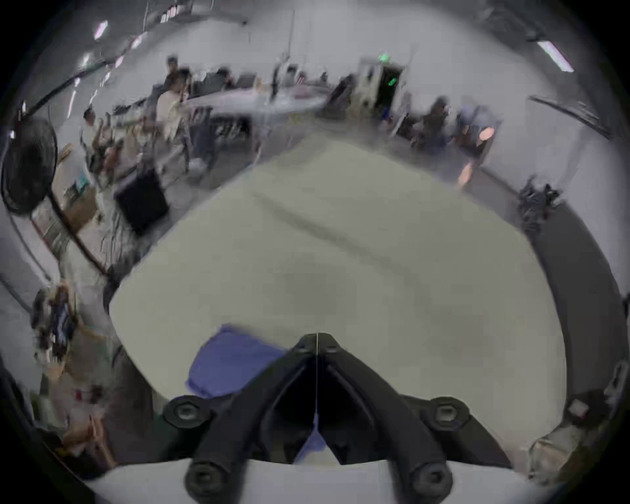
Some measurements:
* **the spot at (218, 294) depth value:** 37.7 cm
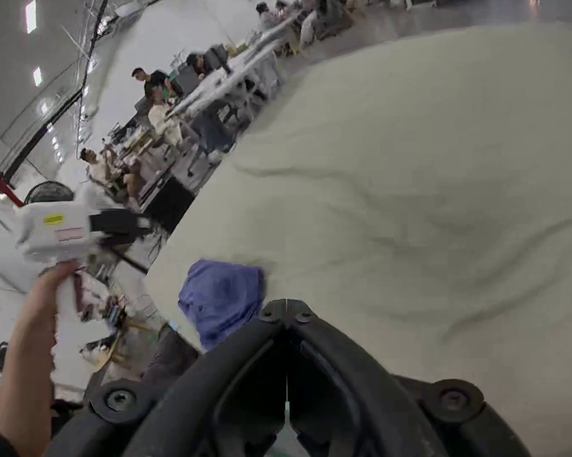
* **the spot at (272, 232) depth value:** 60.8 cm
